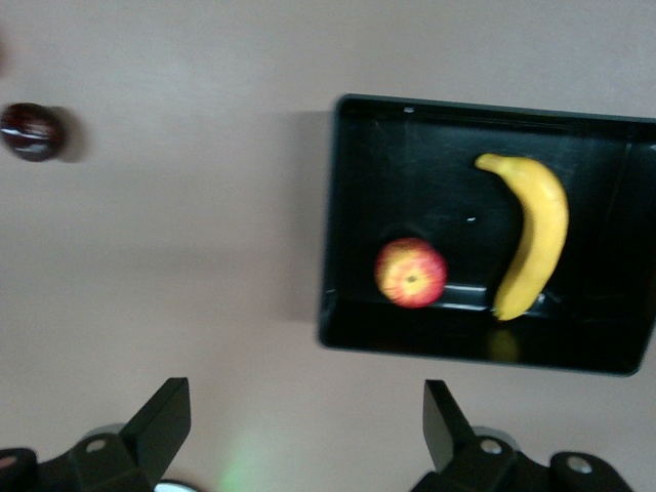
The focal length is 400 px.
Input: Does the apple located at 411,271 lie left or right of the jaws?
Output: Right.
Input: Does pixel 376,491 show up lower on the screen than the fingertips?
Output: Yes.
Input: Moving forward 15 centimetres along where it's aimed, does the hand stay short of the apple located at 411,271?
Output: Yes.
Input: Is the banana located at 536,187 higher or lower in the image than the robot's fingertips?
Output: Higher.
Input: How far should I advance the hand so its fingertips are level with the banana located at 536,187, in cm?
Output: About 24.5 centimetres.
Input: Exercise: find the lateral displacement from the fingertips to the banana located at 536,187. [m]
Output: Right by 0.217 metres.
